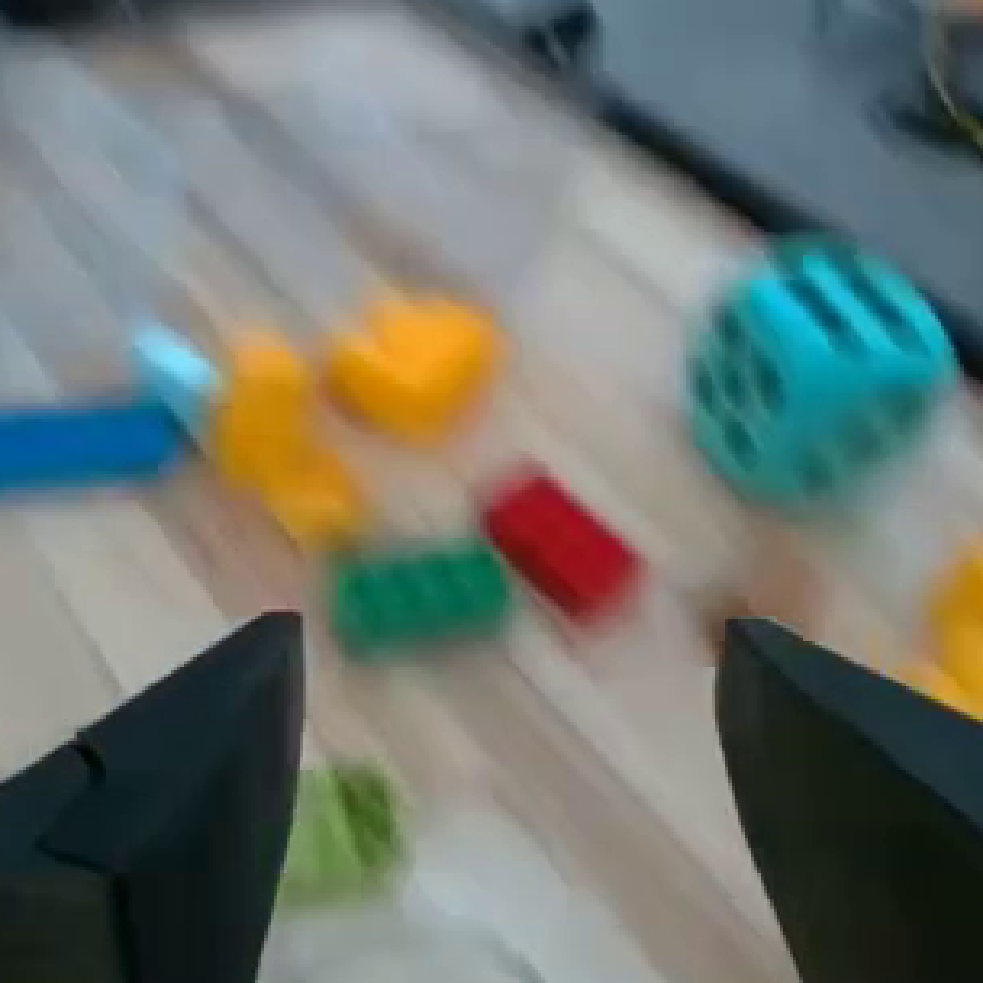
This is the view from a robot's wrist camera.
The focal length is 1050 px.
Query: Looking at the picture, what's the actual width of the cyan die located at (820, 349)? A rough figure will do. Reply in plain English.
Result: Width-wise, the cyan die located at (820, 349) comes in at 11 cm.
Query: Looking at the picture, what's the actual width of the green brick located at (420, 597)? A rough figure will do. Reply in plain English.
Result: Width-wise, the green brick located at (420, 597) comes in at 4 cm.
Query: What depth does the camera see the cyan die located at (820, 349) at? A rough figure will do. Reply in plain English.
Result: From where the picture was taken, the cyan die located at (820, 349) is about 41 cm away.
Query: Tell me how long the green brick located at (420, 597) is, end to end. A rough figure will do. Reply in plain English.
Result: Judging from the image, the green brick located at (420, 597) is about 6 cm long.
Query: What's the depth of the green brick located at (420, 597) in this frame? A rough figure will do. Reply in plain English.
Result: Seen from the camera, the green brick located at (420, 597) lies at a depth of 38 cm.
